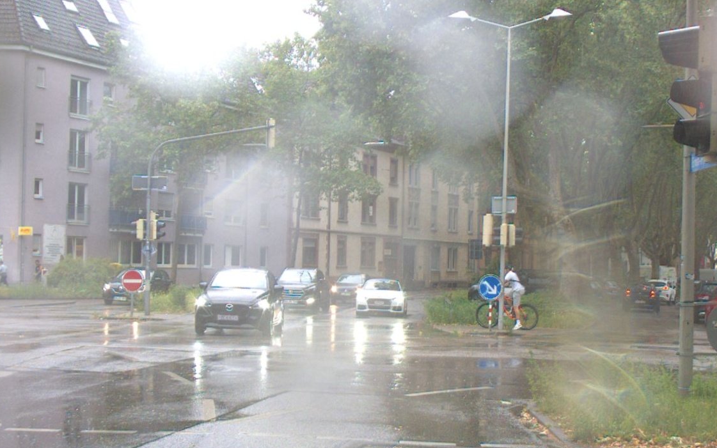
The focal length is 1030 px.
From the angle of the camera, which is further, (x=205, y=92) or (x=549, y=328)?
(x=205, y=92)

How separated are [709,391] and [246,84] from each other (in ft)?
156

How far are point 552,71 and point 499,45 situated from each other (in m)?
2.43

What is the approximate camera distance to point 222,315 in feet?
74.5

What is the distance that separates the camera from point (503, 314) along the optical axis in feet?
97.4

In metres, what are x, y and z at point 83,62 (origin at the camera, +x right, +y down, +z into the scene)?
(-14.84, -8.32, 56.33)

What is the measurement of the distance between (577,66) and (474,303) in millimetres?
8250

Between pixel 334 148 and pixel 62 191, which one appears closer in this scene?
pixel 62 191

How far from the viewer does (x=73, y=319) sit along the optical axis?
2913 cm

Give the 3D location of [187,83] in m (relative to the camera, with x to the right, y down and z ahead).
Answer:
(-8.77, -6.83, 53.19)

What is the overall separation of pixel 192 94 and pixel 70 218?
30.1ft

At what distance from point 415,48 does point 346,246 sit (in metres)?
46.0

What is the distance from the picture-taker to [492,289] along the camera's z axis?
27583 millimetres

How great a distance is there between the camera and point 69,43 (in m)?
56.1

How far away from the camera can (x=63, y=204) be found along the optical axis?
5536 cm

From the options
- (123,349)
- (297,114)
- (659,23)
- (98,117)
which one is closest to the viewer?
(659,23)

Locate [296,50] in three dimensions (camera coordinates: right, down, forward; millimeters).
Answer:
(-3827, -10199, 64294)

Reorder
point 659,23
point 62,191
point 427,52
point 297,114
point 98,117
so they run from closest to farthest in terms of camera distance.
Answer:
point 659,23 < point 427,52 < point 98,117 < point 62,191 < point 297,114

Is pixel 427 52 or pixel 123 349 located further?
pixel 427 52

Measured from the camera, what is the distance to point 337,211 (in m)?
78.5

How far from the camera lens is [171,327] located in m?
30.0

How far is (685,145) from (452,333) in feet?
67.6

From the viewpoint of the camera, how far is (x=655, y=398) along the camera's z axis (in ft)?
32.0
